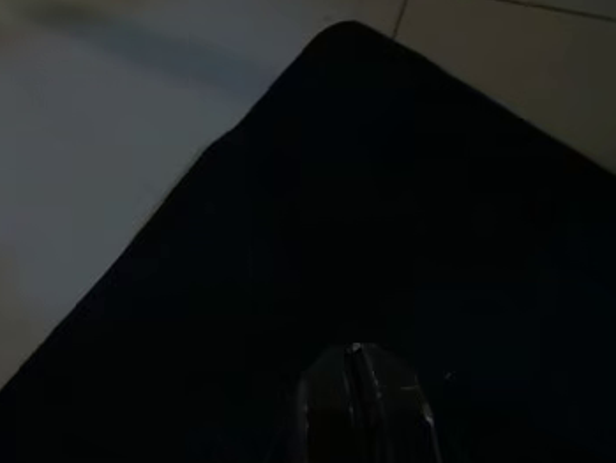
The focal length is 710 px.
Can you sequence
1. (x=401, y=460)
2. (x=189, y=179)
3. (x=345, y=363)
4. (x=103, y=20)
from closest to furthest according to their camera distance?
(x=401, y=460), (x=345, y=363), (x=189, y=179), (x=103, y=20)

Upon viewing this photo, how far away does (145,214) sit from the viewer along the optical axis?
0.79m

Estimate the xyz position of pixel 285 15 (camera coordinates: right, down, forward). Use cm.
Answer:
(-2.9, -25.8, 86.5)

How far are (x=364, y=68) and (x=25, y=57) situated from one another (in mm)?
415

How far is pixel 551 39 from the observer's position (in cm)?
84.0

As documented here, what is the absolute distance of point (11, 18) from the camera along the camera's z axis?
893 mm

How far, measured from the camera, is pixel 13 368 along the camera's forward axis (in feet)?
2.39

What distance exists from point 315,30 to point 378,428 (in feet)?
2.68

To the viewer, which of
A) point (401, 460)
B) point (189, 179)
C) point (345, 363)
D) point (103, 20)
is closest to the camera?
point (401, 460)

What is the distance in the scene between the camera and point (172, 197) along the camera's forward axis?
2.491 feet

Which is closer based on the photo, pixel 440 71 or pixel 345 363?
pixel 345 363

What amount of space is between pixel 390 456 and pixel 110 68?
0.85 m

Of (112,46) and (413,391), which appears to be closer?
(413,391)

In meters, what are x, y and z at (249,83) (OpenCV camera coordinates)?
(-0.069, -0.170, 0.835)

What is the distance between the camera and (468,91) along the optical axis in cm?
80.2

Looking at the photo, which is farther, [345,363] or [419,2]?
[419,2]

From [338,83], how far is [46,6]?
1.278ft

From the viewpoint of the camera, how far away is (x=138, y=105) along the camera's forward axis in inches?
32.90

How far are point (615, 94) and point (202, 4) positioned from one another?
0.50 m

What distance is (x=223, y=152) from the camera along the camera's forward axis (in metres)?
0.78

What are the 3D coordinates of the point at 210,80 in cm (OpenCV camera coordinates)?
(-11.5, -17.5, 84.0)

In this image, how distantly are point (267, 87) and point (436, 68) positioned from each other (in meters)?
0.19

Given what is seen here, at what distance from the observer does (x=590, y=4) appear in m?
0.85
